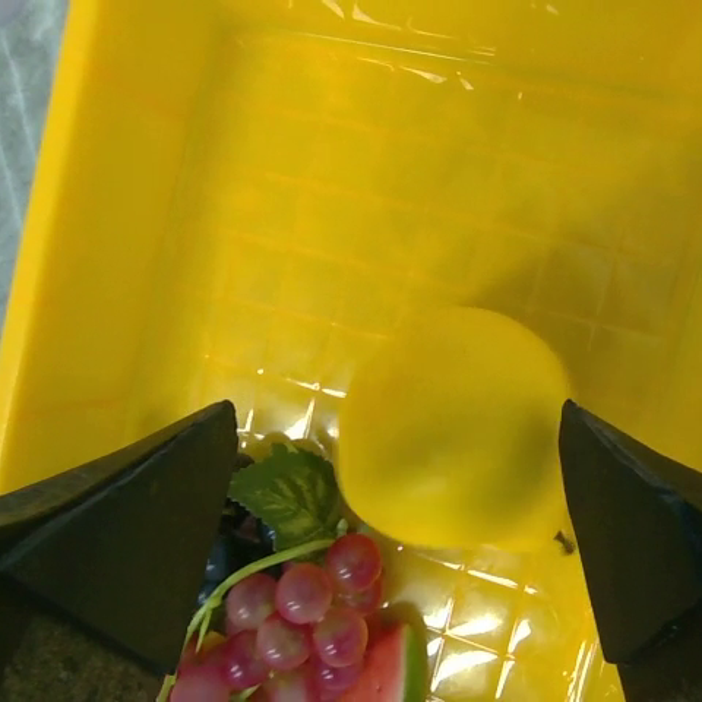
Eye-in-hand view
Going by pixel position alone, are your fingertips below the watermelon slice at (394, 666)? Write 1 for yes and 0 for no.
0
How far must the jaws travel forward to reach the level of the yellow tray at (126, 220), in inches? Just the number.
3.8
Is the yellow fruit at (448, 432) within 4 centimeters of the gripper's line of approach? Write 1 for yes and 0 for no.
1
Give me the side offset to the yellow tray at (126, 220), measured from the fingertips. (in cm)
left 10.7
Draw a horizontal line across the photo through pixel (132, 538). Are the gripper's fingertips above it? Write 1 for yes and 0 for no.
1
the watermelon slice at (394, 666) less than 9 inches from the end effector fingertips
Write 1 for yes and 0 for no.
1
